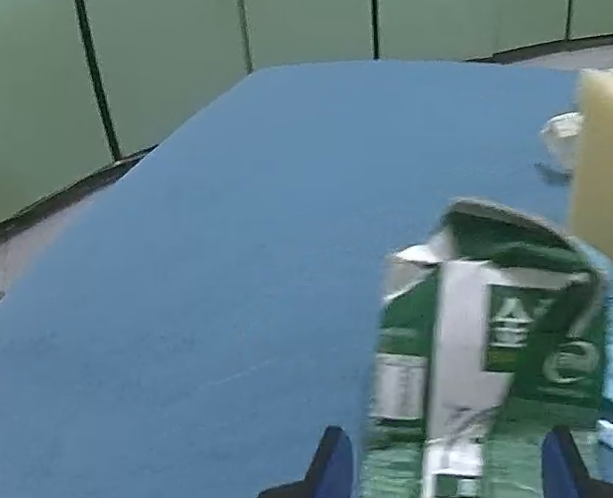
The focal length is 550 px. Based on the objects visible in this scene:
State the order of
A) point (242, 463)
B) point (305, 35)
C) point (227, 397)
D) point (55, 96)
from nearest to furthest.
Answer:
point (242, 463) → point (227, 397) → point (55, 96) → point (305, 35)

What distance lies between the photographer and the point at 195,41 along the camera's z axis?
1.48m

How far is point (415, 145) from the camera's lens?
32.3cm

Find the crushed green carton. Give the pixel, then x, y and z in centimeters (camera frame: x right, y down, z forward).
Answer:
(481, 439), at (4.9, 5.5, 14.5)

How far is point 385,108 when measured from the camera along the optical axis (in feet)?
1.23

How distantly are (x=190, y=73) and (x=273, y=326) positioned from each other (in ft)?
4.75

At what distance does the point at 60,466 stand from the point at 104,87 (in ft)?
4.71

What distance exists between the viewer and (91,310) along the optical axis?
24.7 centimetres

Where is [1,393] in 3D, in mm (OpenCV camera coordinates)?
(-141, 57, 214)

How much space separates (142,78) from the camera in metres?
1.46

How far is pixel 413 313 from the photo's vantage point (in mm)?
157

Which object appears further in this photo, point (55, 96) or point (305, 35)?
point (305, 35)

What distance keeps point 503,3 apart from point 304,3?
0.80m

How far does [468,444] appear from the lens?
0.478ft

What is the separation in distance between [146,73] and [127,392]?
143.1 cm

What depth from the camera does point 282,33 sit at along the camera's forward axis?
1581 millimetres

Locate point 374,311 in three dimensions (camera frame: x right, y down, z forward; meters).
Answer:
(0.026, 0.024, 0.212)

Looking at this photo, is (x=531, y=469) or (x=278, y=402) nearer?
(x=531, y=469)
